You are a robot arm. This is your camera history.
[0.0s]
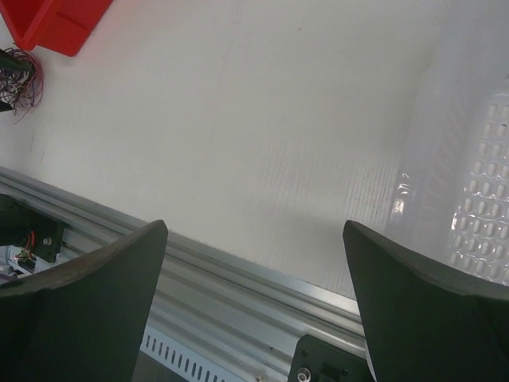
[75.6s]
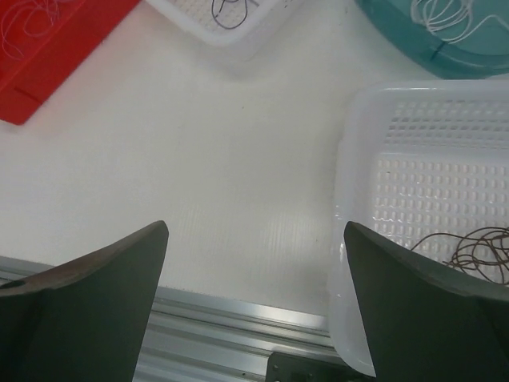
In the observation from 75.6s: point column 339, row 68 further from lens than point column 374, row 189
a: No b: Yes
b
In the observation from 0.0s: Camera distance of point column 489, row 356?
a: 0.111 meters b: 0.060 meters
b
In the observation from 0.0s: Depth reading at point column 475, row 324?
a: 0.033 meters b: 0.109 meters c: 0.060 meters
c
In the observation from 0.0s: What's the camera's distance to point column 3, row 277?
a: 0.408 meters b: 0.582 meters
b
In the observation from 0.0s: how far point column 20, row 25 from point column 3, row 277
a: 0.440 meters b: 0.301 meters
a
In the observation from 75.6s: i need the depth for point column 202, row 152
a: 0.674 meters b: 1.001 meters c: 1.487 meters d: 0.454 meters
d
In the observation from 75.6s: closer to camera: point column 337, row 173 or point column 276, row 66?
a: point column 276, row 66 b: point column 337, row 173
b
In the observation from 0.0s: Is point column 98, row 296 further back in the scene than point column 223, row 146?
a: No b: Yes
a
